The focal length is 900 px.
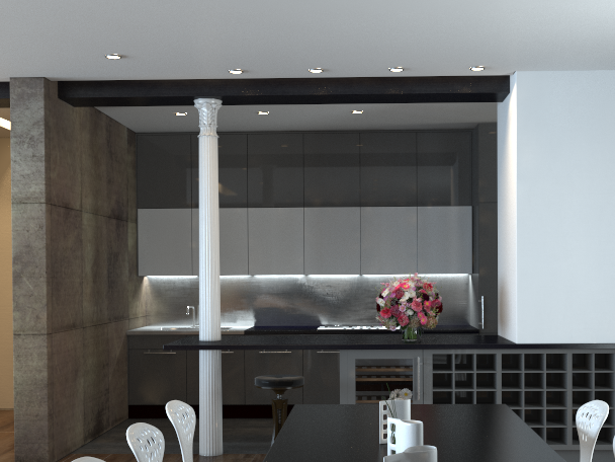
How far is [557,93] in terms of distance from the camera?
6795 millimetres

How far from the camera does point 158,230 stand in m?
9.67

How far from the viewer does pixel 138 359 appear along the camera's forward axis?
362 inches

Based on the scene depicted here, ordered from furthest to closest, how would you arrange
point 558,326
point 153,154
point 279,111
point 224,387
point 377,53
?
point 153,154, point 224,387, point 279,111, point 558,326, point 377,53

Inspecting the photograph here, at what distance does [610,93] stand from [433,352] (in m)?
2.36

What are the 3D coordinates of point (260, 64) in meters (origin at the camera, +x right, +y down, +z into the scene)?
(-0.34, -1.20, 6.63)

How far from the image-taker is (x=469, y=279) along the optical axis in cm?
979

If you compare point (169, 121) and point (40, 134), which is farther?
point (169, 121)

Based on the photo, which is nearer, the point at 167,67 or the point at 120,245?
the point at 167,67

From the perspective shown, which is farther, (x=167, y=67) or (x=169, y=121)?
(x=169, y=121)

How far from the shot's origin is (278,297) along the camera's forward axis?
32.5 feet

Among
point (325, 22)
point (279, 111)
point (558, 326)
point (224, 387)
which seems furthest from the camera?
point (224, 387)

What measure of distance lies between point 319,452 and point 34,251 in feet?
13.2

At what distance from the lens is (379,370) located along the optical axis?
22.4ft

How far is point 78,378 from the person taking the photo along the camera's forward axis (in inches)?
301

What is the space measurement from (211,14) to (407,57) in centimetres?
162

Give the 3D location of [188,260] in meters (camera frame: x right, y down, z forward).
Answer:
(-1.27, 0.32, 9.63)

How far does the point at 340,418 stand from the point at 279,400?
88.5 inches

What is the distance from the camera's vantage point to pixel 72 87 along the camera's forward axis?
7339 mm

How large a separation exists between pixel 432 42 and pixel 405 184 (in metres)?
3.61

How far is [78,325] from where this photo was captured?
7695 millimetres

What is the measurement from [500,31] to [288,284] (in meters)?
4.79

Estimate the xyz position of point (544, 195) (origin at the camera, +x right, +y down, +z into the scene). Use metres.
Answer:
(1.80, -0.27, 6.76)
